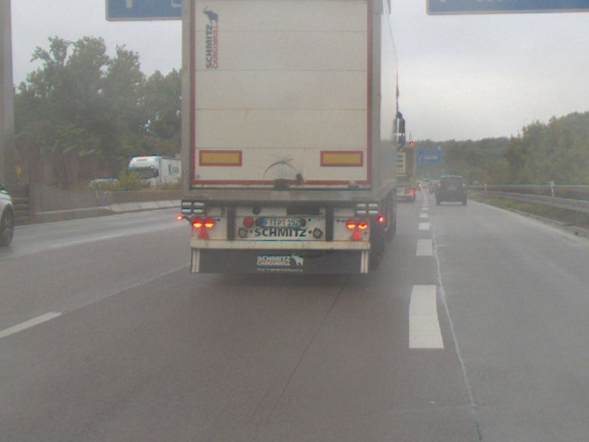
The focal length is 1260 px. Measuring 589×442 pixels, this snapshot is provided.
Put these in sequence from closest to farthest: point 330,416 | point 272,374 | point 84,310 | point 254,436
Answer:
1. point 254,436
2. point 330,416
3. point 272,374
4. point 84,310

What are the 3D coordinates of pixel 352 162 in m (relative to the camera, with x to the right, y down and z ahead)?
(0.71, -0.68, 15.34)

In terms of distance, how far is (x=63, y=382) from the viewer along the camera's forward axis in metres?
9.17

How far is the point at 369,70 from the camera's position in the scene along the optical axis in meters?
15.3

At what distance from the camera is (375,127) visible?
1532cm

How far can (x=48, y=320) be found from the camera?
12951 mm

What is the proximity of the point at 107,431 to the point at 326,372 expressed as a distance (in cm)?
244

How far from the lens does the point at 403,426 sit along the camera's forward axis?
754 centimetres

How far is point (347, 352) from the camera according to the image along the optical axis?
10.4 meters

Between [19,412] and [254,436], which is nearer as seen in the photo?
[254,436]

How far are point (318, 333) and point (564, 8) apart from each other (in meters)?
29.1

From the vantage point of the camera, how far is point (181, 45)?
15.5 m

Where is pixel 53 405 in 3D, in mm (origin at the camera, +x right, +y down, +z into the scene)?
(-1540, 1126, 8333)

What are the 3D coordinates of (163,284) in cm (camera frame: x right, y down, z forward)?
(-156, 72, 1537)

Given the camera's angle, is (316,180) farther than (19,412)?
Yes

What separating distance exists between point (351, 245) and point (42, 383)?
6.70 meters

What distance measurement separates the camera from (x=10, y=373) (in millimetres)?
9680

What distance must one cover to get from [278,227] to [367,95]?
188 centimetres

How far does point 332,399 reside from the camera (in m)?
8.37

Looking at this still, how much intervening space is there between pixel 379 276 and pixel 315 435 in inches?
316

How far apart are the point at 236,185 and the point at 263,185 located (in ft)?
1.08

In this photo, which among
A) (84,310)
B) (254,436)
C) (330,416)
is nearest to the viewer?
(254,436)

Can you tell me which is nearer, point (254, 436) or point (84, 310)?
point (254, 436)
